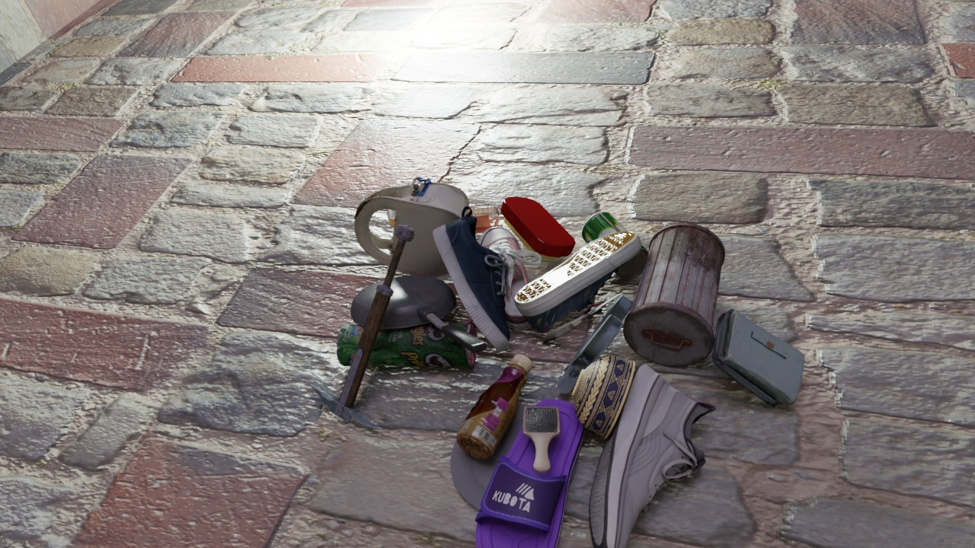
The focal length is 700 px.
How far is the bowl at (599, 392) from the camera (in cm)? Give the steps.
Edge pixels: (616, 356), (586, 429)
Actual size parallel to the image plane ≈ 10.7 cm
Apparent size = √((616 − 586)² + (429 − 356)²) = 79 px
Distance = focal length × actual size / apparent size = 700 × 10.7 / 79 = 94.8 cm
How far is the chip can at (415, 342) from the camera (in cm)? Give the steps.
Edge pixels: (336, 353), (476, 354)
Actual size parallel to the image plane ≈ 22.7 cm
Apparent size = √((476 − 336)² + (354 − 353)²) = 140 px
Distance = focal length × actual size / apparent size = 700 × 22.7 / 140 = 113.5 cm
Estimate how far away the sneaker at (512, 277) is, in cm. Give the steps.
Edge pixels: (489, 227), (527, 327)
Actual size parallel to the image plane ≈ 18.5 cm
Apparent size = √((527 − 489)² + (327 − 227)²) = 107 px
Distance = focal length × actual size / apparent size = 700 × 18.5 / 107 = 121.0 cm
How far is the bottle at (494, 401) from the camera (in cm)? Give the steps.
Edge pixels: (525, 355), (468, 456)
Actual size parallel to the image plane ≈ 16.7 cm
Apparent size = √((525 − 468)² + (456 − 355)²) = 116 px
Distance = focal length × actual size / apparent size = 700 × 16.7 / 116 = 100.8 cm
